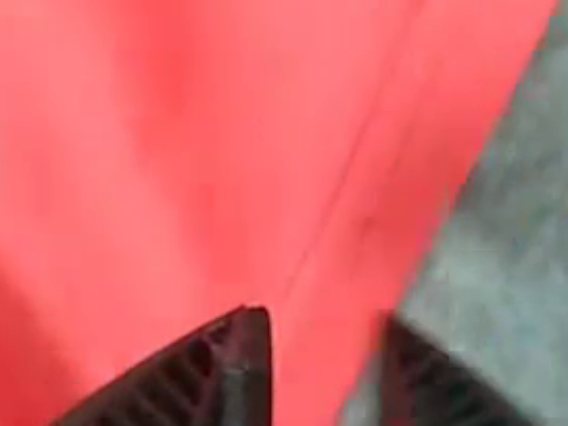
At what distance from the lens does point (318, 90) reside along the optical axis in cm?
15.0

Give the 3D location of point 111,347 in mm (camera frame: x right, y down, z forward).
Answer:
(-28, 22, 159)

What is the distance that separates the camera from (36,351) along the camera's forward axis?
160mm

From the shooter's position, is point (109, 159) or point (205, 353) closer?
point (205, 353)

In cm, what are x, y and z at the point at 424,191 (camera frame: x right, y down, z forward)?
(2.3, -0.4, 15.5)

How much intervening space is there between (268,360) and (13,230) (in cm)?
5.4

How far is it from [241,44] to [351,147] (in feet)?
0.079

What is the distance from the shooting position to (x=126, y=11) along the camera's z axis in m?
0.147

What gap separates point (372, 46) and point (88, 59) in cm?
4.5

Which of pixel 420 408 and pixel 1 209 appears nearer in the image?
pixel 420 408

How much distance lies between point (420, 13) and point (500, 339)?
0.059 meters

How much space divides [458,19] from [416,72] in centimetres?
1.0

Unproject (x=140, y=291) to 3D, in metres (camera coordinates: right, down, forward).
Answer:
(-0.023, 0.013, 0.157)

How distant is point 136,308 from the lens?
0.157m

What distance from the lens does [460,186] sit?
15.5 centimetres

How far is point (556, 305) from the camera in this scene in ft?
0.536

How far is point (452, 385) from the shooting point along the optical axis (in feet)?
0.370

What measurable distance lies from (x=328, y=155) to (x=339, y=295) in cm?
2.5

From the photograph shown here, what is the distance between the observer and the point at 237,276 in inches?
6.25

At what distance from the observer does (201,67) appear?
149mm

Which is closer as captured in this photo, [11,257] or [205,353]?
[205,353]
